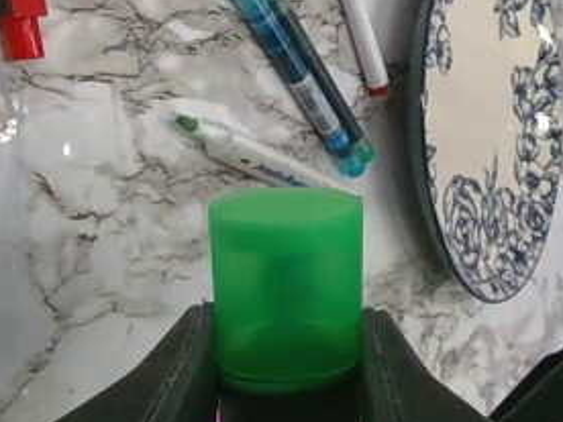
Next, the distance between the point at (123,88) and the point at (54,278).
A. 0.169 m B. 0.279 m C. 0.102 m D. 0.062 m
D

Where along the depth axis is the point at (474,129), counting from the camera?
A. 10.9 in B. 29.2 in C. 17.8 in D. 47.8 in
C

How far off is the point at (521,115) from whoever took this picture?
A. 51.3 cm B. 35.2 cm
A

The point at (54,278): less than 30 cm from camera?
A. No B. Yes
B

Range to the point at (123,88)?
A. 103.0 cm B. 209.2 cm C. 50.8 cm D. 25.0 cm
D

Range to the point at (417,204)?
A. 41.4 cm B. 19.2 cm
A

